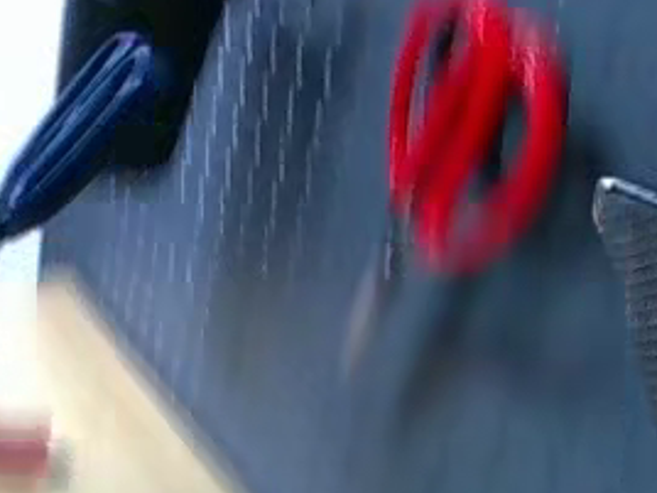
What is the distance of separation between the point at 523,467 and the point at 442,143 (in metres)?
0.12

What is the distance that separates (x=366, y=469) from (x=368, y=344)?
6.0 cm

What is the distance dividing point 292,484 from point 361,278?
0.445 feet

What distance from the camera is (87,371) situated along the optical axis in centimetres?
59.7

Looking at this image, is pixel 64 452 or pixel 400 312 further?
pixel 64 452

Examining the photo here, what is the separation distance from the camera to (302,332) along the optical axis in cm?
47.7

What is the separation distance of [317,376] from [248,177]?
10.7 centimetres

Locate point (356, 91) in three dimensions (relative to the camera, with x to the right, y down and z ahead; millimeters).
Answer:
(12, -67, 414)

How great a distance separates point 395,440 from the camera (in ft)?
1.40

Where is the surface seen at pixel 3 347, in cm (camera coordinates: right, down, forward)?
(-20.9, 6.5, 60.5)

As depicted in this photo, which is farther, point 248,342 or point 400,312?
point 248,342

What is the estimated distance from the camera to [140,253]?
63.5cm

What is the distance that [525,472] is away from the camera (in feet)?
1.19

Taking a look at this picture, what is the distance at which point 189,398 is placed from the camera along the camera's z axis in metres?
0.59

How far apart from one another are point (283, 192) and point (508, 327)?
0.15 meters

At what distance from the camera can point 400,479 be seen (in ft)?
1.40

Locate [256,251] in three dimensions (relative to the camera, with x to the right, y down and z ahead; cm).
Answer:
(-3.8, 0.2, 50.5)

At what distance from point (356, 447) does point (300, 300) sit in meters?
0.07

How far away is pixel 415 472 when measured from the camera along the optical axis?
41.8 cm

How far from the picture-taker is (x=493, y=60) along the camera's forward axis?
0.990ft
